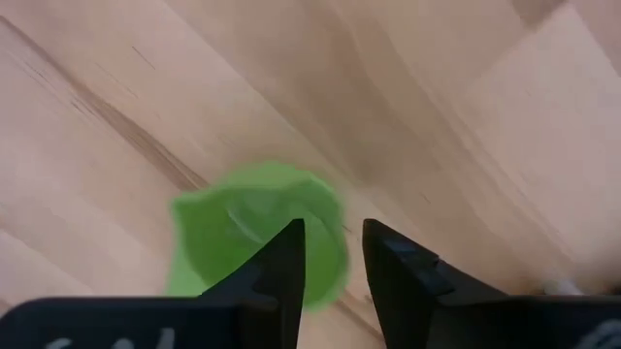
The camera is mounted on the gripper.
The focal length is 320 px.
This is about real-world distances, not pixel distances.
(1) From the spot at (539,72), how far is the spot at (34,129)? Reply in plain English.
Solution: 19.9cm or so.
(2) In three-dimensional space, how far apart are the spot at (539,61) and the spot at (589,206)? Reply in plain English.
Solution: About 6.5cm, straight-line.
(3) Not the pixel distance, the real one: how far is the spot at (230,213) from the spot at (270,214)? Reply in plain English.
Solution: Straight line: 1.6cm.
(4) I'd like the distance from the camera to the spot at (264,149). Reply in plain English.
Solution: 12.7cm, roughly.
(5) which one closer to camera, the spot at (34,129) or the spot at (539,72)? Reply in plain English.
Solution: The spot at (539,72) is the nearer one.
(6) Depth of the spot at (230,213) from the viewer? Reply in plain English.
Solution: 12.9cm from the camera.
